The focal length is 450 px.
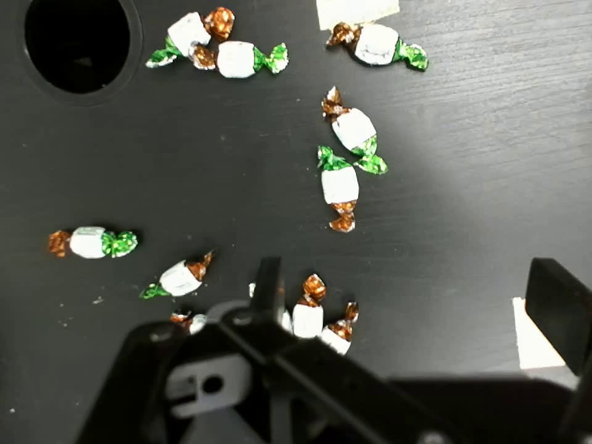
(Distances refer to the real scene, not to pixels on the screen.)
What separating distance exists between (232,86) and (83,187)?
12.5 cm

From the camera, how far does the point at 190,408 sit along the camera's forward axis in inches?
4.45

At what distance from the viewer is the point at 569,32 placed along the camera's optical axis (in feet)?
0.859

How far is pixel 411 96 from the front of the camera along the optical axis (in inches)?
11.01

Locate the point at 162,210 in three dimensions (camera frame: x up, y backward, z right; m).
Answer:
(0.008, -0.314, -0.091)

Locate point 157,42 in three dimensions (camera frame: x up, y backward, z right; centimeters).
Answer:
(11.6, -29.6, -8.9)

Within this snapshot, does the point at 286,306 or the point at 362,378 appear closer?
the point at 362,378

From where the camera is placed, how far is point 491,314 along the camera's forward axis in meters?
0.294

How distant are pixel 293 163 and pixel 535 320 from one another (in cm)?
18.4

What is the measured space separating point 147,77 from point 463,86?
0.202 meters

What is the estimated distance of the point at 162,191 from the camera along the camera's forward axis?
12.28 inches

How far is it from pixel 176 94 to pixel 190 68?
0.063 feet

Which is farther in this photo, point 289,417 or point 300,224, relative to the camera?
point 300,224

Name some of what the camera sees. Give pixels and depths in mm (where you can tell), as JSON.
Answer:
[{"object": "candy", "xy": [340, 186], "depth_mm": 286}, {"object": "tan tape scrap", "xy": [533, 340]}, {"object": "black table", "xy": [445, 216], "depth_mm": 288}]

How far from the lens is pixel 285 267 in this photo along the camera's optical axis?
0.309 meters

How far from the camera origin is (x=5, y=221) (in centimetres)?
33.1

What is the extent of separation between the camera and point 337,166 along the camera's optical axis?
28.8 cm

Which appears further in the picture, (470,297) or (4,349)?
(4,349)
